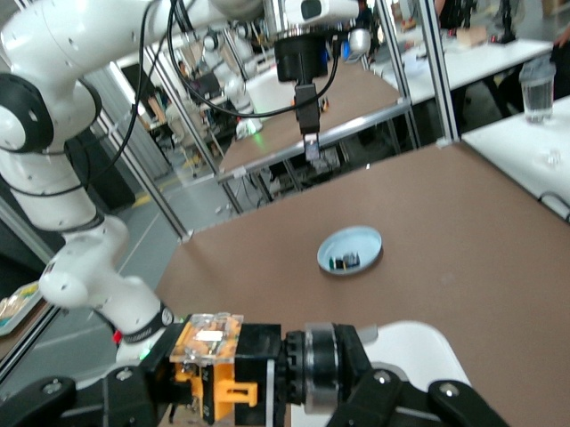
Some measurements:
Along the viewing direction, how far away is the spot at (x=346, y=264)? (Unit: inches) roughly 36.2 inches
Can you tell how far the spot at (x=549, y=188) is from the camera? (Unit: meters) roughly 0.873 meters
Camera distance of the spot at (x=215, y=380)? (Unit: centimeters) roughly 12.5 centimeters
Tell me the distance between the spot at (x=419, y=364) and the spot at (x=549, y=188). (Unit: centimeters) roughly 69.4 centimeters
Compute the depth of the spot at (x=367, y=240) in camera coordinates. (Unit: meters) roughly 0.969 meters
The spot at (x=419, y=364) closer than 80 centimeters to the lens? yes
